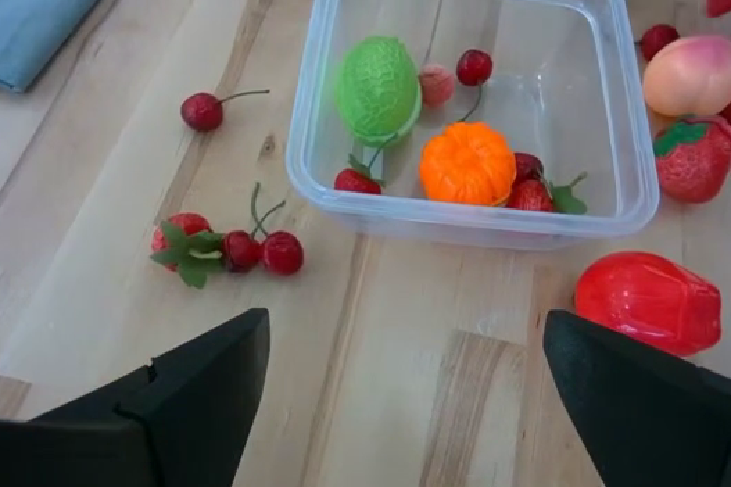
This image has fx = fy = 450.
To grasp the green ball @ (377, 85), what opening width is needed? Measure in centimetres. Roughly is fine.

5 centimetres.

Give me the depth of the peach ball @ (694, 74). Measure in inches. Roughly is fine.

11 inches.

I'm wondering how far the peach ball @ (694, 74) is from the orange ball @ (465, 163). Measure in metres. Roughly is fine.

0.16 metres.

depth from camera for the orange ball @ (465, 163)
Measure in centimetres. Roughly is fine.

23 centimetres.

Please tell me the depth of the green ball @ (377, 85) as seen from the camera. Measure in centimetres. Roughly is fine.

24 centimetres.

